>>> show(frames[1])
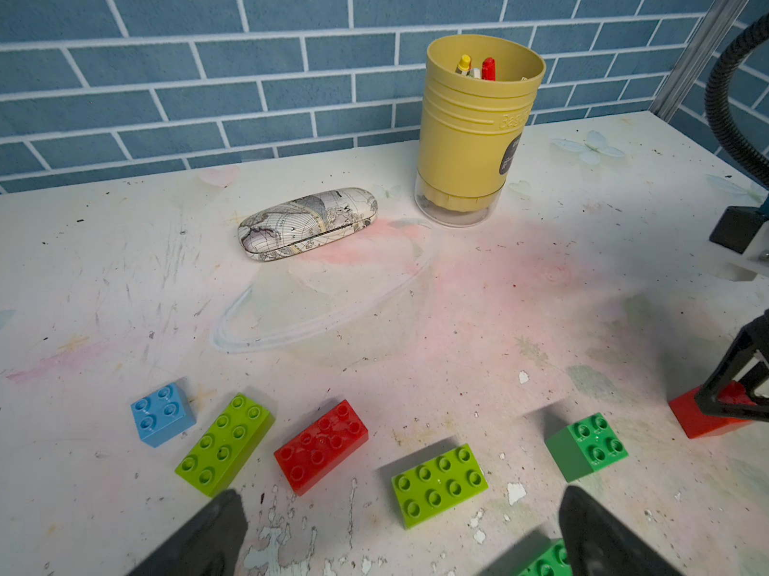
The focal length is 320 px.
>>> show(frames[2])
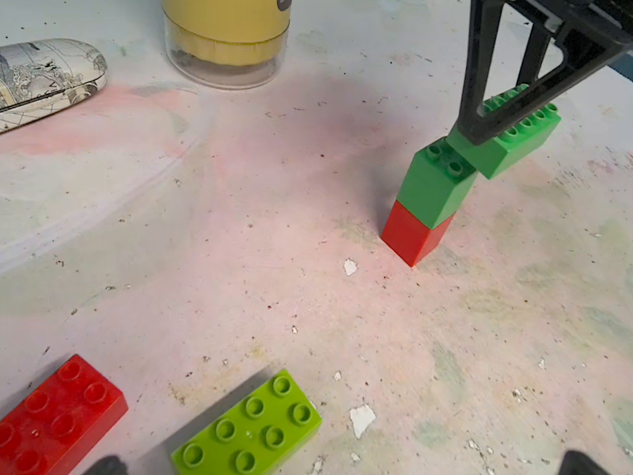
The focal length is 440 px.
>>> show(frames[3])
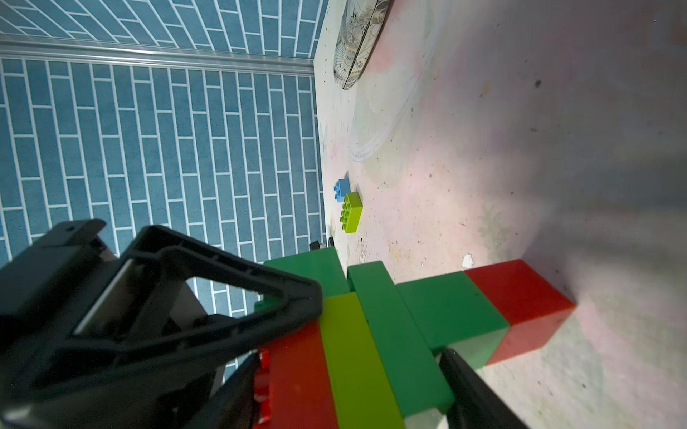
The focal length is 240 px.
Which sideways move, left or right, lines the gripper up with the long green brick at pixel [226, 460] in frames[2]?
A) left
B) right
A) left

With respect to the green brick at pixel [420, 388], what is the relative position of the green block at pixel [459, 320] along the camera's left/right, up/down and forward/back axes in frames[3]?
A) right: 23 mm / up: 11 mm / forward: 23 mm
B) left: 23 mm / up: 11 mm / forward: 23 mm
A) right: 23 mm / up: 11 mm / forward: 23 mm

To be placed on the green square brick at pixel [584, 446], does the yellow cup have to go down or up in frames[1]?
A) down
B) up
A) down

